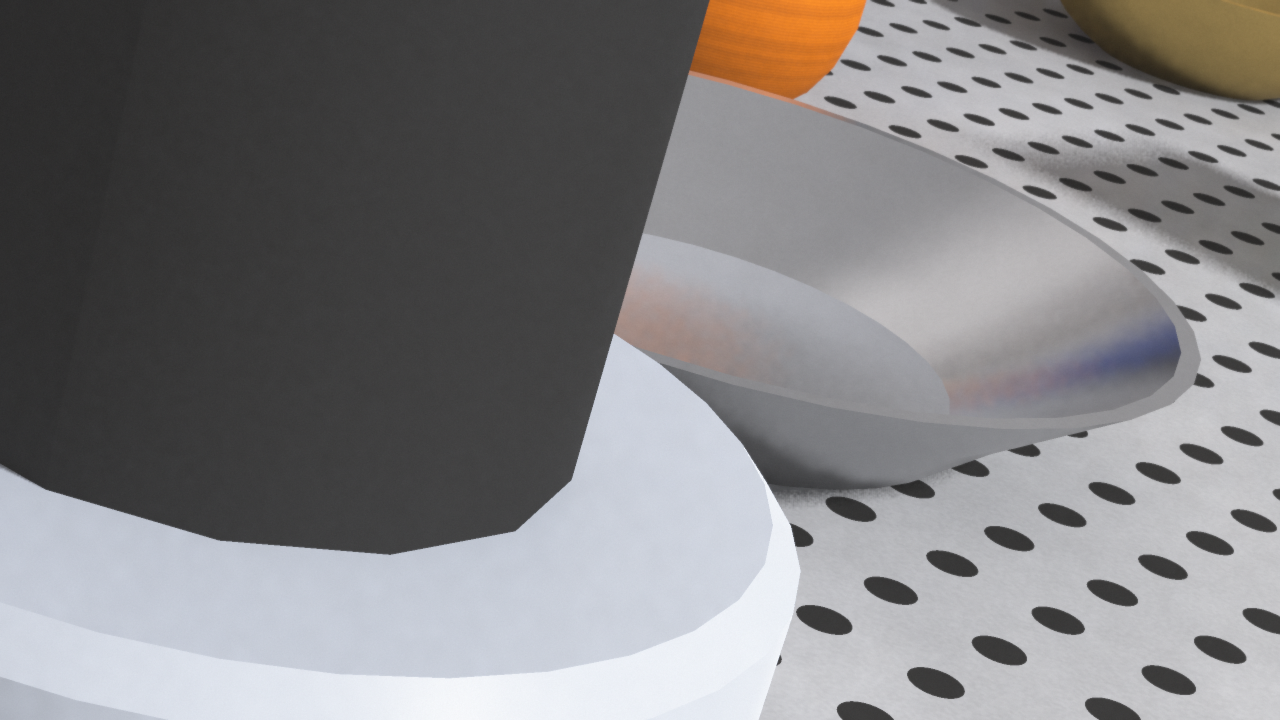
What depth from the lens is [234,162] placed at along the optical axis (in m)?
0.219

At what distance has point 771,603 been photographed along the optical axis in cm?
25.3

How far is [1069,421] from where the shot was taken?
0.349 metres

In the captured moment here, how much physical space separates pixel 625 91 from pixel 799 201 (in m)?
0.220

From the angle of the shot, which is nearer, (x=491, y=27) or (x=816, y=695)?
(x=491, y=27)

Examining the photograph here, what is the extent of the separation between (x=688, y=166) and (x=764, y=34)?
2.37 inches

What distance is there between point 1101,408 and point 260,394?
175 millimetres

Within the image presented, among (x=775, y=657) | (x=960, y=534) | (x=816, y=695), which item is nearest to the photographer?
(x=775, y=657)

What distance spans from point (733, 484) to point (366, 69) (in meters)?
0.073

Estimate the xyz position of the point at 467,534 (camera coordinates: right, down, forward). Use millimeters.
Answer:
(-16, 16, 243)

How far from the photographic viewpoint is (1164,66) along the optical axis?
668mm

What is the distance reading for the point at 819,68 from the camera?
51.5 cm

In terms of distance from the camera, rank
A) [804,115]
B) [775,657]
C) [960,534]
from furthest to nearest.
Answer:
[804,115], [960,534], [775,657]

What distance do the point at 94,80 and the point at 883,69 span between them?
0.403 metres

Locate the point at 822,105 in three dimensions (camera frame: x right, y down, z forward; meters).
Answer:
(0.038, -0.053, 0.563)

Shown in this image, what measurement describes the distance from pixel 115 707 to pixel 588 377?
63 millimetres

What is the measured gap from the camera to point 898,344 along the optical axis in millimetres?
422

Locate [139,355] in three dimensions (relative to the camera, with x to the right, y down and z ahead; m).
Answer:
(-0.042, 0.000, 0.225)

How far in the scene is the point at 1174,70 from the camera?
0.667 metres

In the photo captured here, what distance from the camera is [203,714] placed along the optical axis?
0.688ft

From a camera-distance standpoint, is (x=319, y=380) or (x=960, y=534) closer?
(x=319, y=380)

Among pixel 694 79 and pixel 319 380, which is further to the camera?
pixel 694 79

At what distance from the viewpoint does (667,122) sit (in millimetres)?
246
